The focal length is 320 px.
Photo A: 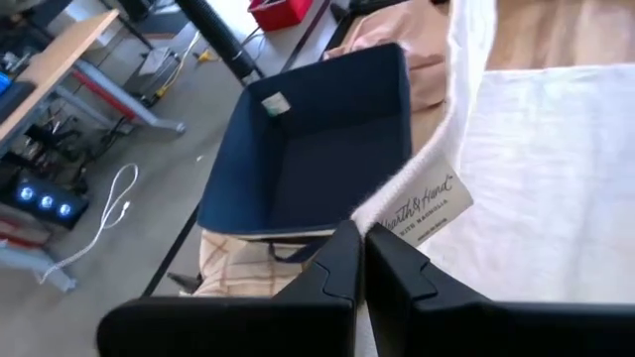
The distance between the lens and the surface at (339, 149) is two feet.
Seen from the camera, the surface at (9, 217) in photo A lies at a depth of eight feet.
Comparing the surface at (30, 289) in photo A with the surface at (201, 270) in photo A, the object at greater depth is the surface at (30, 289) in photo A.
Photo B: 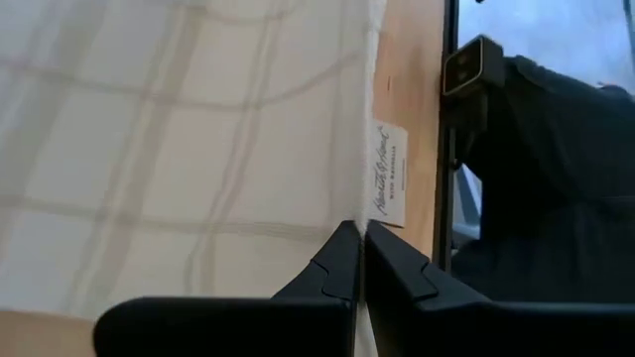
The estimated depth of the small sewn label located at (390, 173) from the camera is one foot.
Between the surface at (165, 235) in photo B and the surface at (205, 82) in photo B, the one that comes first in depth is the surface at (165, 235) in photo B.
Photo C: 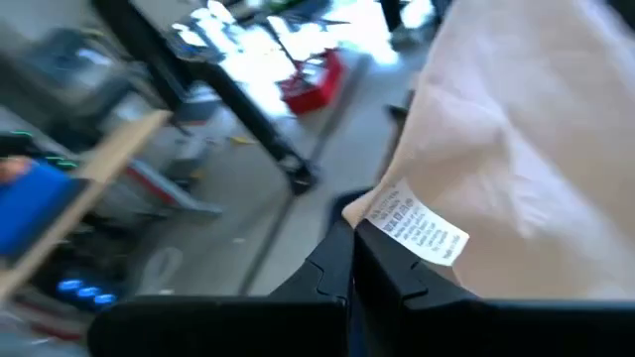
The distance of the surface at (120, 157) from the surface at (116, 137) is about two feet.
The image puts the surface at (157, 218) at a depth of ten feet.
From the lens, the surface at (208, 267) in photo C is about seven feet away.
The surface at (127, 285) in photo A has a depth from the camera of six feet.
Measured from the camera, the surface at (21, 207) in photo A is seven feet away.
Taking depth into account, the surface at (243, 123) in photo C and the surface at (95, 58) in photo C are eight feet apart.
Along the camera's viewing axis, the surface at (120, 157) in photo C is six feet out.
